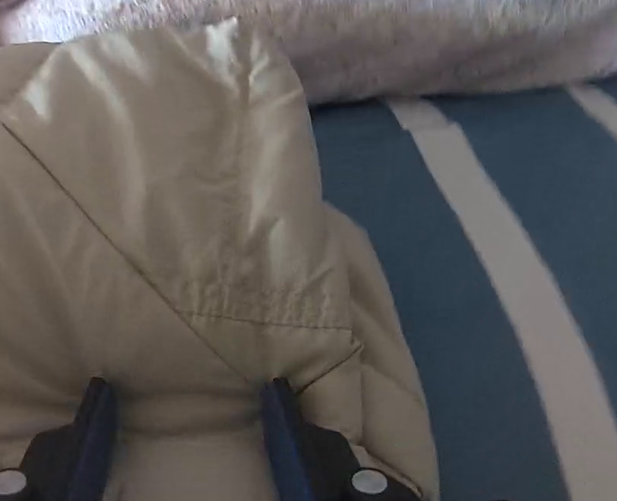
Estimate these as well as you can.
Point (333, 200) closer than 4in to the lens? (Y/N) N.
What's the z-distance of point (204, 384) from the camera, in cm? Approximately 11.1cm.
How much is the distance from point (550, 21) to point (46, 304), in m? Approximately 0.287m.
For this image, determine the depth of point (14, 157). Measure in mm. Approximately 113mm.
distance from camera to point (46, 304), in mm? Approximately 103mm.
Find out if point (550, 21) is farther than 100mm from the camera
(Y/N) Y.
